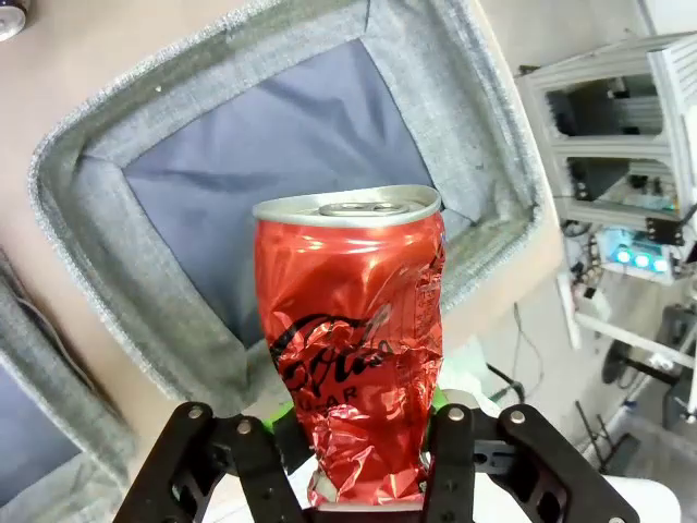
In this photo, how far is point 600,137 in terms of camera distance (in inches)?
45.62

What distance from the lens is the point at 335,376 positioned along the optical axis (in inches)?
3.99

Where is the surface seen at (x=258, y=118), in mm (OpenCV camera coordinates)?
(-66, -106, 260)

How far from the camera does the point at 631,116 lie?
134.1cm

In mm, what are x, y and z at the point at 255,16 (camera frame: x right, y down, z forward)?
(-54, -140, 185)

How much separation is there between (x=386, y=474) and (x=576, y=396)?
237.9 centimetres

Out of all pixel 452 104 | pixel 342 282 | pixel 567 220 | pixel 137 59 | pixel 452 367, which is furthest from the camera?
pixel 567 220

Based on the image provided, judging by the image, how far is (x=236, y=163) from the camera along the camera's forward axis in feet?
0.860

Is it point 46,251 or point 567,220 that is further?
point 567,220

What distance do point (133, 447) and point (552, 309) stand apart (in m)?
1.858

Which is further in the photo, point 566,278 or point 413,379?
point 566,278

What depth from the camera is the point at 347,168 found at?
29.4 centimetres

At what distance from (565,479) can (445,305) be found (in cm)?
18.8

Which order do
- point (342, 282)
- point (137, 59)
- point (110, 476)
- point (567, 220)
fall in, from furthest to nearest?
1. point (567, 220)
2. point (137, 59)
3. point (110, 476)
4. point (342, 282)

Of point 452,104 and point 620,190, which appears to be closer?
point 452,104

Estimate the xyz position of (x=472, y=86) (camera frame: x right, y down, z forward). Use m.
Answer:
(0.090, -0.136, 0.265)

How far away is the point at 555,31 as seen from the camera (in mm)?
1468

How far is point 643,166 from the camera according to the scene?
4.793ft

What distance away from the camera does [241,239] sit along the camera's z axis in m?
0.274

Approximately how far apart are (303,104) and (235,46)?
0.216ft

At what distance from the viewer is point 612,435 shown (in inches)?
87.40

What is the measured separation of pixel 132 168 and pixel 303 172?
123mm

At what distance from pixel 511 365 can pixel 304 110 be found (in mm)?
1690
